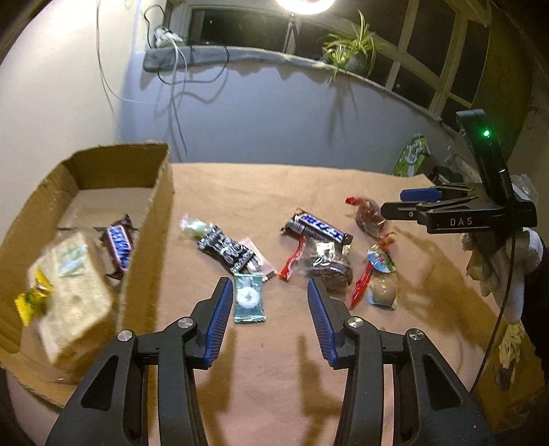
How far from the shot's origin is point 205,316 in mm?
82

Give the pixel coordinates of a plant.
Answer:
[350, 51]

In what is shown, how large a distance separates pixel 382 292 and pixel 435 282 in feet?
0.389

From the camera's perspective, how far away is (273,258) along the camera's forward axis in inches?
8.09

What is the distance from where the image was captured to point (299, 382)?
12.6 cm

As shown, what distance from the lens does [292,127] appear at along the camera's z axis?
67.7 cm

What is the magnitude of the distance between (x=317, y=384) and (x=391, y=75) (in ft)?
6.442

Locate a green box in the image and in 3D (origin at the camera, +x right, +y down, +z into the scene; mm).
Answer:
(413, 156), at (653, -330, 767)

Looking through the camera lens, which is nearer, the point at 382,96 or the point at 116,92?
the point at 116,92

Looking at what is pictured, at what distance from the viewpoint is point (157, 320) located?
139mm

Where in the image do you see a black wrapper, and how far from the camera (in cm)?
(226, 249), 19.1 cm

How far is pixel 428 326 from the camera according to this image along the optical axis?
0.172m

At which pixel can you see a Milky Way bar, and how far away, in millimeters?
(321,228), 220 millimeters

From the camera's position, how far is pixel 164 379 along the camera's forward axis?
0.045 m

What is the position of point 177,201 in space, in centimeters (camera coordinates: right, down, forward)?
(-11.2, -3.2, 23.4)

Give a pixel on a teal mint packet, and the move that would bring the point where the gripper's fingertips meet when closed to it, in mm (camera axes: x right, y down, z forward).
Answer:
(249, 298), offset (-18, 23, 37)

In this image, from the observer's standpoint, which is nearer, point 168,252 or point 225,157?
point 168,252

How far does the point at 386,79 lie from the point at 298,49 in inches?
42.32

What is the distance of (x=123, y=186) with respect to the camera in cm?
22.8

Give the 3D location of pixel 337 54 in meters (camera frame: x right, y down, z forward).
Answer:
(0.211, -0.559, 0.481)

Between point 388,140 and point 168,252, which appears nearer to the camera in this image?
point 168,252

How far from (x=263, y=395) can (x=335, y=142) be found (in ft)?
2.703

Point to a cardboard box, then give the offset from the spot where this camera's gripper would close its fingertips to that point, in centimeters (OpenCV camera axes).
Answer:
[161,213], offset (-10.4, -4.9, 5.1)
